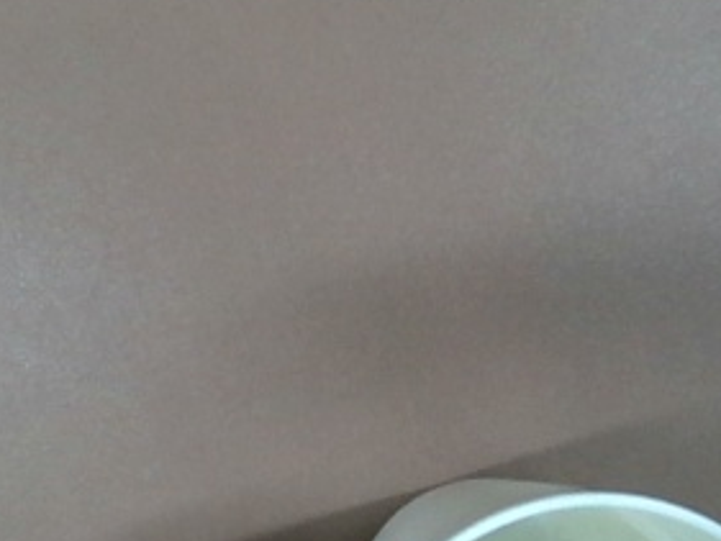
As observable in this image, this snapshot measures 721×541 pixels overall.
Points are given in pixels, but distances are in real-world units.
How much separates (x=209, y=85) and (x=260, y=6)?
0.072ft

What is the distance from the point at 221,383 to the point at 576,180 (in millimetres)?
93

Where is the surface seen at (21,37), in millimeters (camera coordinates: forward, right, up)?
(223, -78, 53)

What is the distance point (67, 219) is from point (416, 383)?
8.8cm

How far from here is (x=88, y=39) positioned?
0.225m

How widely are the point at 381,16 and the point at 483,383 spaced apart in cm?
8.7

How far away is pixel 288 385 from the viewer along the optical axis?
0.225 metres

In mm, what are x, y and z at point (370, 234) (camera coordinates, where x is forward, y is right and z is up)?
(228, 2, 8)

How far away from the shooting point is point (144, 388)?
0.222 m

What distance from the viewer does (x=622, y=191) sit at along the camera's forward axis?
0.768 ft

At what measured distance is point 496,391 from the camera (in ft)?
0.752

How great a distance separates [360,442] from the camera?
0.741 feet

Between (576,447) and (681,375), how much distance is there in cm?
2.9

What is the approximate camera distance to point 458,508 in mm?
181

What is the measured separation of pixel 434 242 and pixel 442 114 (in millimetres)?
29

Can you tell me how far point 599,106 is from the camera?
235 mm

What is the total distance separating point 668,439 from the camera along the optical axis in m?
0.232

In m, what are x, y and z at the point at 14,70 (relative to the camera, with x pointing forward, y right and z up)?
(0.223, -0.079, 0.046)
